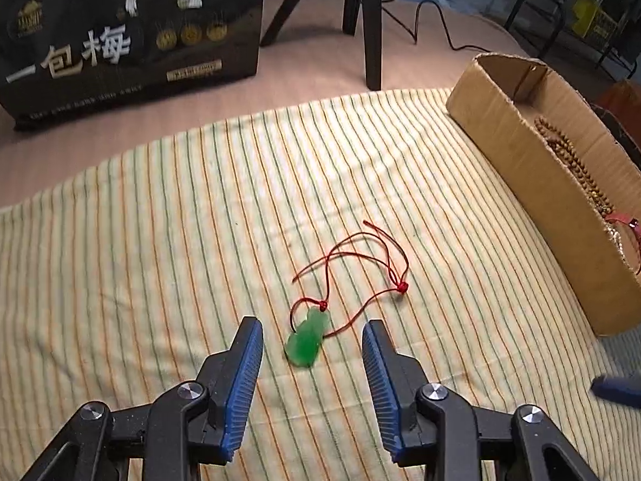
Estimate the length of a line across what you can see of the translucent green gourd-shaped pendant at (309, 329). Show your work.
Real span ≈ 3.2 cm
Edge pixels: (294, 365), (319, 309)
Span in pixels = √((319 − 294)² + (365 − 309)²) = 61 px
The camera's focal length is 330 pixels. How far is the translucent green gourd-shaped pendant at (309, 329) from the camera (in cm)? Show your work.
Distance from the camera = focal length × real span ÷ span in pixels = 330 × 3.2 ÷ 61 = 17.3 cm
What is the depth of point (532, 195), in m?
0.222
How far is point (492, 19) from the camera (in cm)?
147.7
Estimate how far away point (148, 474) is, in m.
0.046
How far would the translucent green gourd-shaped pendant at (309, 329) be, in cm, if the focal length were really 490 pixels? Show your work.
Distance from the camera = focal length × real span ÷ span in pixels = 490 × 3.2 ÷ 61 = 25.7 cm
